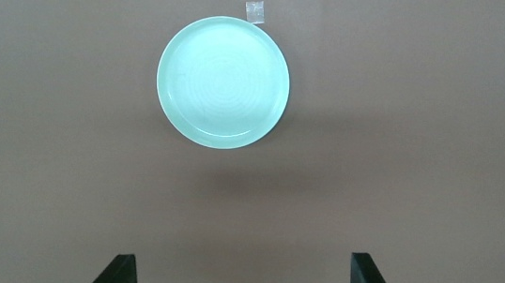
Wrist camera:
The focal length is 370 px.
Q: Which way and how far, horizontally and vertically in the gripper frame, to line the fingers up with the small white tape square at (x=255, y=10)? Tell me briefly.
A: Shift 0.005 metres left and 0.189 metres up.
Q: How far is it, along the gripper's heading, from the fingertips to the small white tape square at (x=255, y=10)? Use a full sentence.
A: In the pointing direction, the distance still to close between the jaws and the small white tape square at (x=255, y=10) is 0.358 metres.
